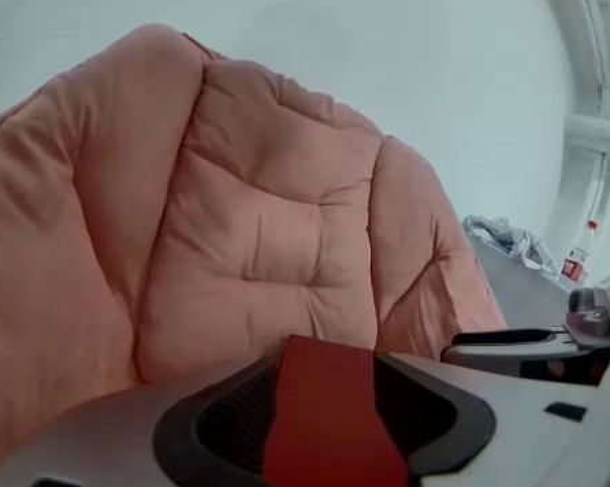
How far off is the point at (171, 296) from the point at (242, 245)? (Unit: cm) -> 10.7
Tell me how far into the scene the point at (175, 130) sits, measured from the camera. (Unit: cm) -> 22.1
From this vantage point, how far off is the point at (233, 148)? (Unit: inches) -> 10.6
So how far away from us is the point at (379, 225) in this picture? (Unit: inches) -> 14.8
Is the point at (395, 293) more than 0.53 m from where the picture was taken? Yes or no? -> No.
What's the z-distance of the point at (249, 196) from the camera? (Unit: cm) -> 29.6
